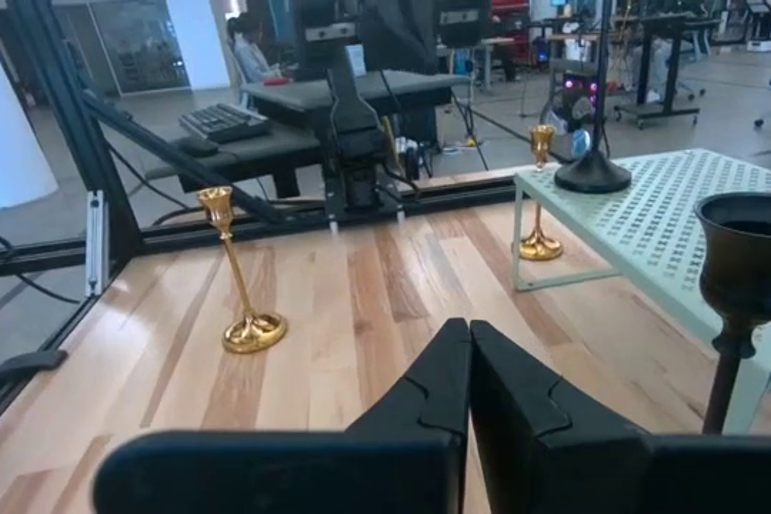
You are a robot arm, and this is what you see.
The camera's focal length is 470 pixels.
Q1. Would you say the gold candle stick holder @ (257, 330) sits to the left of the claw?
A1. Yes

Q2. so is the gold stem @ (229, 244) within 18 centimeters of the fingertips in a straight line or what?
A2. No

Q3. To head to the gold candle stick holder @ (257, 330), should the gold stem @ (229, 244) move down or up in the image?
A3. Down

